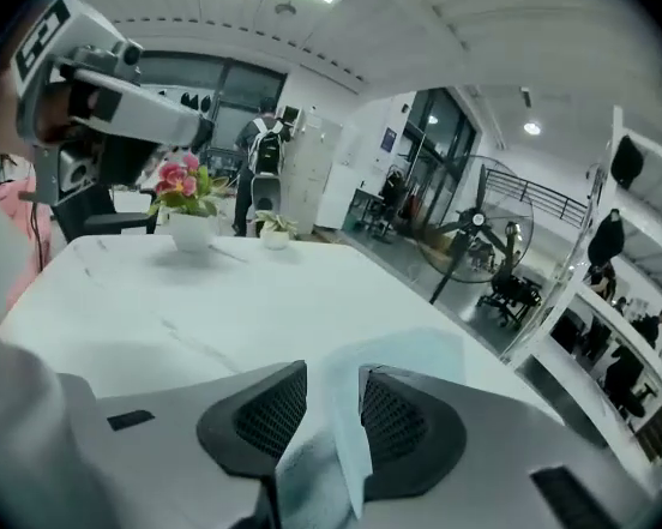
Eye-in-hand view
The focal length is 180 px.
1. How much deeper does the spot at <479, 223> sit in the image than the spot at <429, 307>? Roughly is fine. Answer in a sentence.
The gap is 49 centimetres.
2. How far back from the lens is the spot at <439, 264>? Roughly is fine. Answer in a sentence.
Its depth is about 111 centimetres.
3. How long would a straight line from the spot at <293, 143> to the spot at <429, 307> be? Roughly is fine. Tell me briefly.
Approximately 260 centimetres.
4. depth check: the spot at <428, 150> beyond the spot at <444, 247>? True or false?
True
